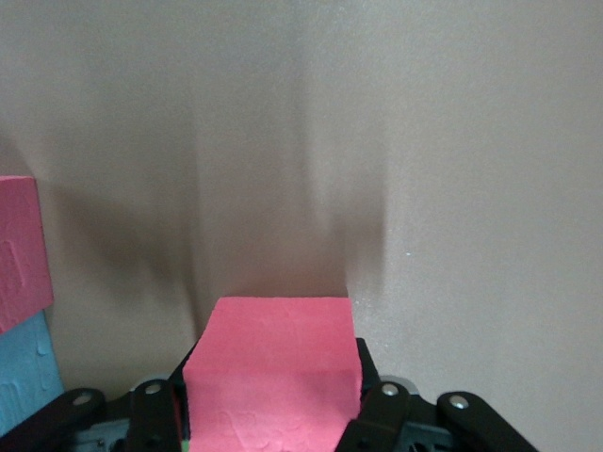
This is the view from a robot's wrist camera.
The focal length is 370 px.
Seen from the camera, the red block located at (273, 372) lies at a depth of 4.7in.
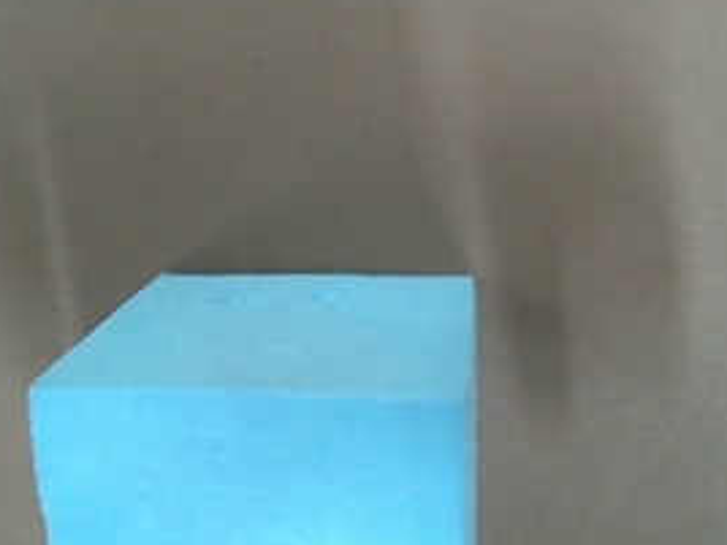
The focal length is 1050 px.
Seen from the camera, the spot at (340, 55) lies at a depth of 7.4in.
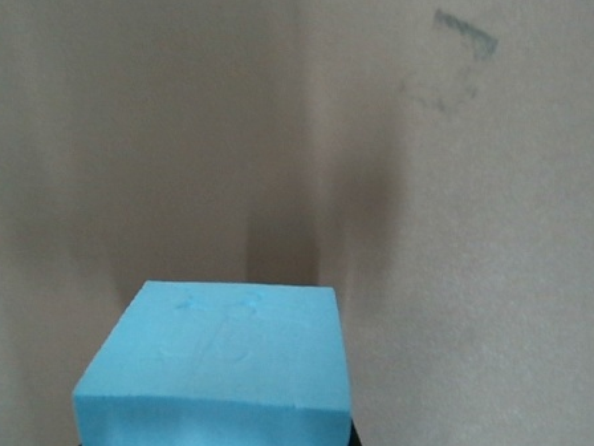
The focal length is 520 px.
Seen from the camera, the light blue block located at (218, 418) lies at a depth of 4.2in.
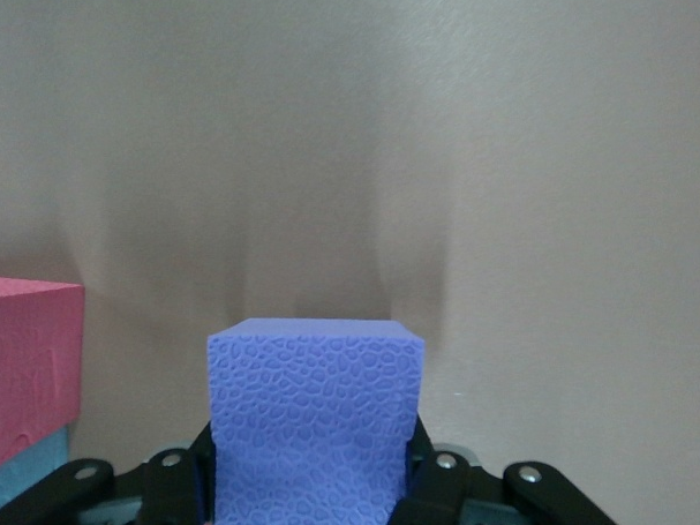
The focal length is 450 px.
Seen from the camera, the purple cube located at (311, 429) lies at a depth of 5.1in.
